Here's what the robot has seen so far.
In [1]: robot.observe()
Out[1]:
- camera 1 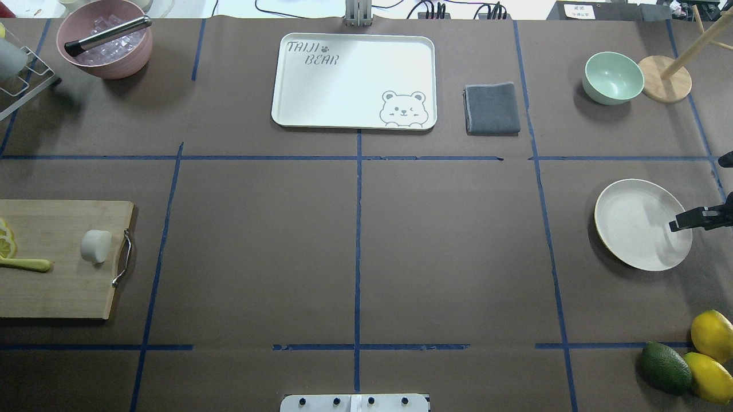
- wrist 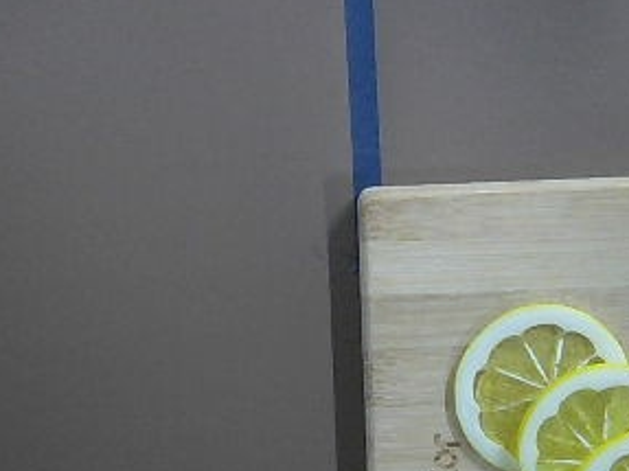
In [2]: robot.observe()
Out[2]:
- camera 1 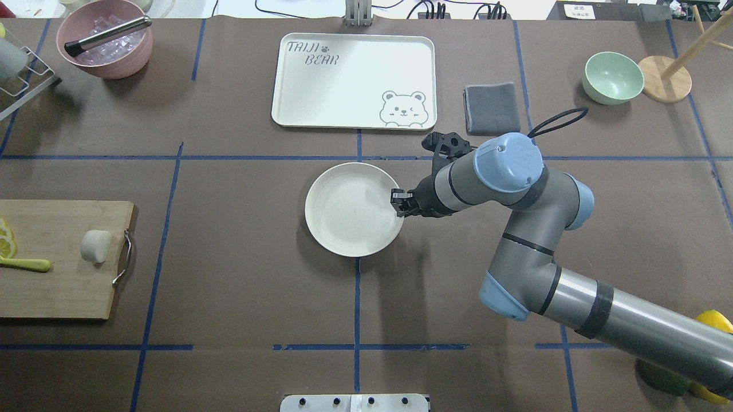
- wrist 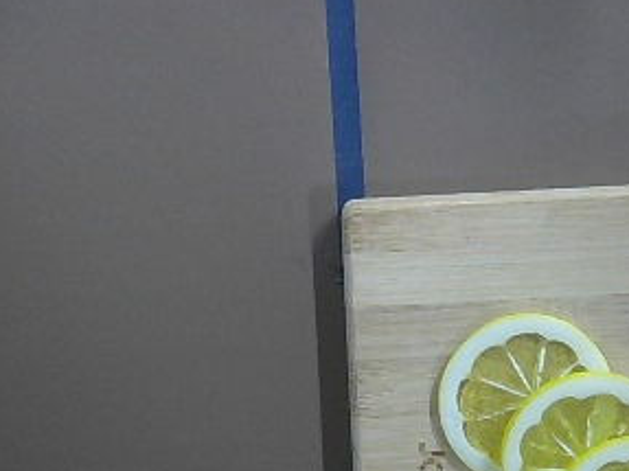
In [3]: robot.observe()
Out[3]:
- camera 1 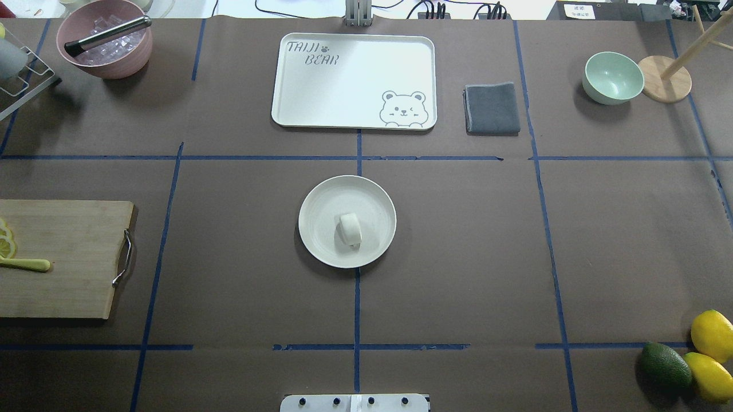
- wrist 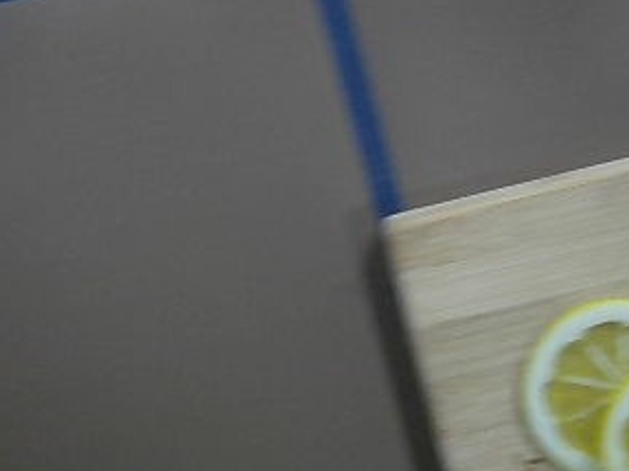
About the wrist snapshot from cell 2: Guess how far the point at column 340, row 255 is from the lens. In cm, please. Around 36.1 cm.
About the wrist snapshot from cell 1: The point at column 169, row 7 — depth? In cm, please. Around 35.3 cm.
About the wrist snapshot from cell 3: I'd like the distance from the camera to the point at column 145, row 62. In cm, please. Around 34.5 cm.
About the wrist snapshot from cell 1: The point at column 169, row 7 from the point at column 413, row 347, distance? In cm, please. Around 14.4 cm.
